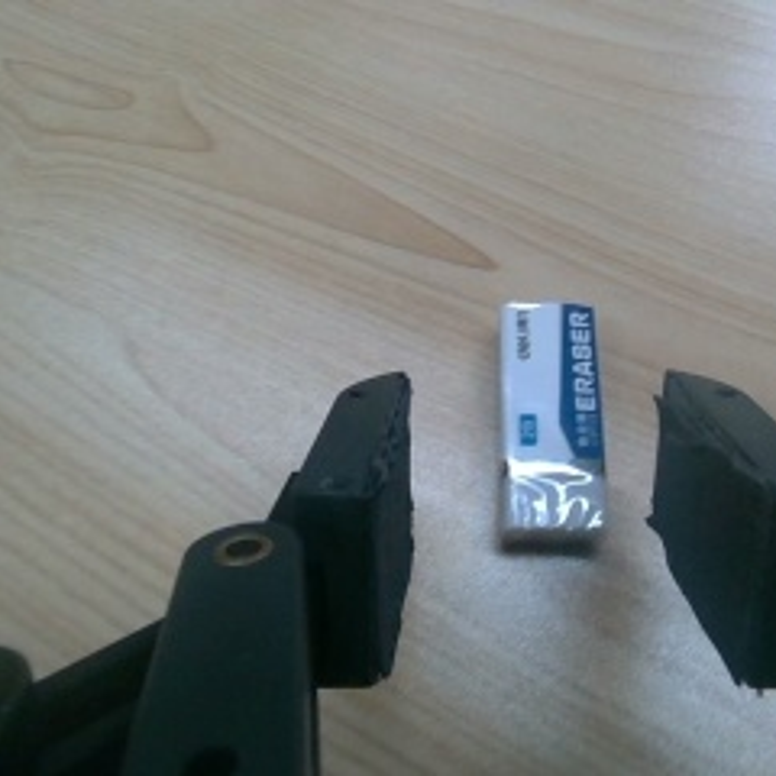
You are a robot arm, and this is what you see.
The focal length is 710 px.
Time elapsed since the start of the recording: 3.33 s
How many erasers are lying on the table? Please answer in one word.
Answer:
One
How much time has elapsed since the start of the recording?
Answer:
3.33 seconds
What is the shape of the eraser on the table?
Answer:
The eraser is a rectangular block.
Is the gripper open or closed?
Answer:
The gripper is open.
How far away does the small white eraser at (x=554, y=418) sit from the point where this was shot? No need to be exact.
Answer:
5 inches from the camera.
